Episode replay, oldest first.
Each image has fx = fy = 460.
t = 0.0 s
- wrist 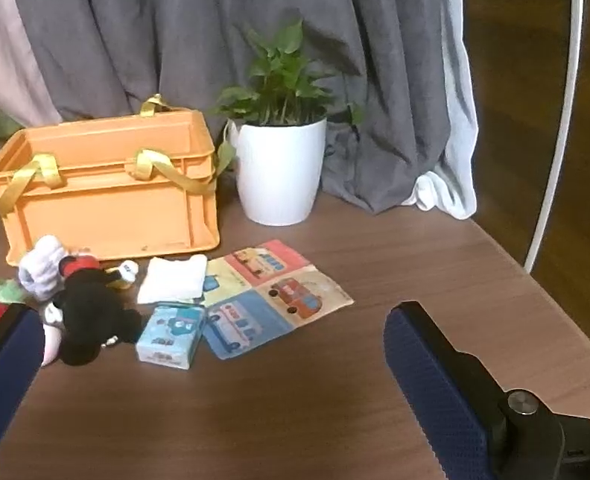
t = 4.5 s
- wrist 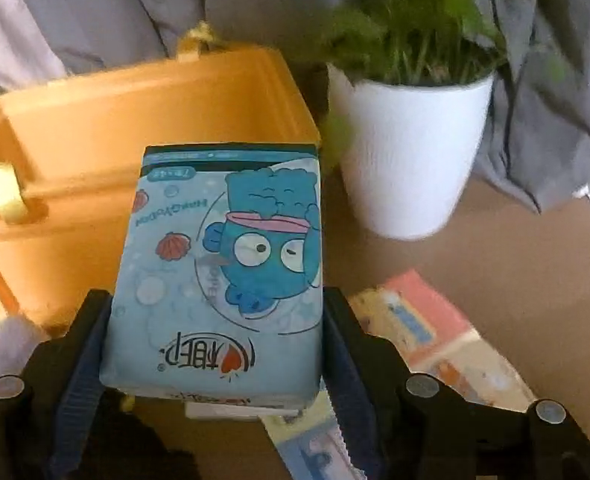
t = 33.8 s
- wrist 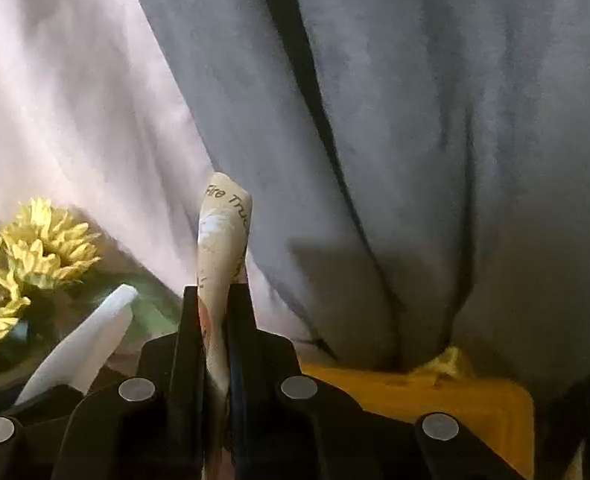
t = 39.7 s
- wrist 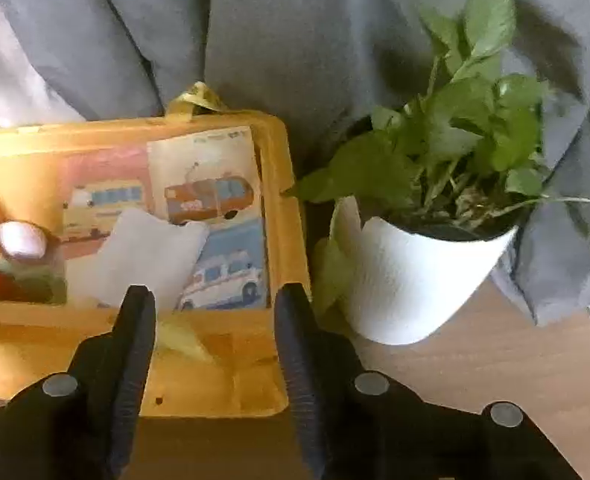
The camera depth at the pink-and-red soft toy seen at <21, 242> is 370 mm.
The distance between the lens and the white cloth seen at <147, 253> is 316 mm.
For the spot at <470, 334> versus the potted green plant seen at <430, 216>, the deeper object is the spot at <470, 334>.
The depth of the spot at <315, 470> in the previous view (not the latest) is 71 mm.
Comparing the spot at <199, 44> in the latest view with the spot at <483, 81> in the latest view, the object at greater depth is the spot at <199, 44> in the latest view.
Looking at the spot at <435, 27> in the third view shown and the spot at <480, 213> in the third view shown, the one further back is the spot at <480, 213> in the third view shown.
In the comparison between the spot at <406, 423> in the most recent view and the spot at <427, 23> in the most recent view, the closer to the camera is the spot at <406, 423> in the most recent view.
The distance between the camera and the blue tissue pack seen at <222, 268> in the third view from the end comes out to 104 mm.
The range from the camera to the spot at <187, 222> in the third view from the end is 110 mm.
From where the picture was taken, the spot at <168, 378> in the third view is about 88 mm away.
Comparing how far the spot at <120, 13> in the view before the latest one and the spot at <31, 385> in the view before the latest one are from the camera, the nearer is the spot at <31, 385> in the view before the latest one.
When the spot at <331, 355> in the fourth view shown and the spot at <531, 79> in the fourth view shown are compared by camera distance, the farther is the spot at <531, 79> in the fourth view shown.
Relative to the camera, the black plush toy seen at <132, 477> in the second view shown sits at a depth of 225 mm.
